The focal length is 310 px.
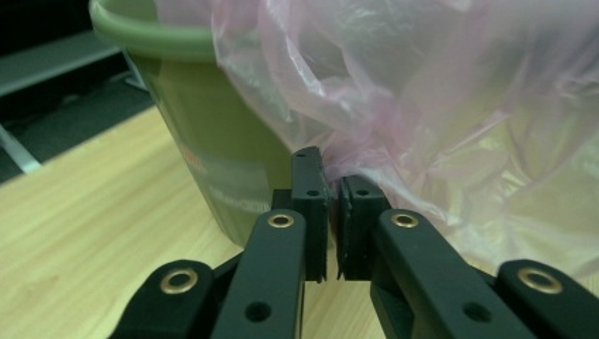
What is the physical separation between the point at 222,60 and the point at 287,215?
68mm

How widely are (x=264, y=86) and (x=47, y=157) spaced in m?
1.82

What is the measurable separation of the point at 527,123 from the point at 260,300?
0.10 metres

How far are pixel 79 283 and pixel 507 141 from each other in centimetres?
32.4

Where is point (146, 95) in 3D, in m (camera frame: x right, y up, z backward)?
(-0.955, 0.463, -1.900)

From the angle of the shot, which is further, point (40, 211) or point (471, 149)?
point (40, 211)

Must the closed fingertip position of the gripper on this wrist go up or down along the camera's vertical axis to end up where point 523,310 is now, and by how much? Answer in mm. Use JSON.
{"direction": "down", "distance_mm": 17}

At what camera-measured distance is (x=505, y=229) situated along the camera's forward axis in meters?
0.12

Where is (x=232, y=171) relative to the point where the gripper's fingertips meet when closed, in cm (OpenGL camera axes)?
(-5.1, 0.6, -7.5)

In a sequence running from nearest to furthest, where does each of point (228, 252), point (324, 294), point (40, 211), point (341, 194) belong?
point (341, 194), point (324, 294), point (228, 252), point (40, 211)

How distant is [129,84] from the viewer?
2.01 meters

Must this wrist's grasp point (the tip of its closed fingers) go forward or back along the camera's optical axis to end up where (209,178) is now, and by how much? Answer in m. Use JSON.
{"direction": "forward", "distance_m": 0.093}

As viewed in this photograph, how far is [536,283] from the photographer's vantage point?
0.06 meters

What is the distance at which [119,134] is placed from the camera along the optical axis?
0.43 metres

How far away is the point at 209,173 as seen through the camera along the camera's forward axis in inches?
7.90

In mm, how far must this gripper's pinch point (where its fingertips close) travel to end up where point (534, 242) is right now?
83

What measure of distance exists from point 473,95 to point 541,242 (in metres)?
0.06

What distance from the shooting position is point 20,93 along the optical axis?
1.66 meters

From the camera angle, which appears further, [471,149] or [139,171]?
[139,171]

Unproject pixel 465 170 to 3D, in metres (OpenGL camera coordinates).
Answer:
(0.061, 0.000, -0.113)

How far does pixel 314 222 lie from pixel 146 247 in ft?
0.85

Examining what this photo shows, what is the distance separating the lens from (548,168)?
10.6 centimetres

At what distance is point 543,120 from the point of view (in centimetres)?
10.1

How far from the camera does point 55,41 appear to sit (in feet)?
5.24

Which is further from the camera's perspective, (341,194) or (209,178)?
(209,178)

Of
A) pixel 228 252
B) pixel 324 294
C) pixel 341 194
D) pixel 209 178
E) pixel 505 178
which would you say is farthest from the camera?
pixel 228 252

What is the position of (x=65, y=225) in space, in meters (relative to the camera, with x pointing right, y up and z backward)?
(-0.240, -0.057, -0.311)
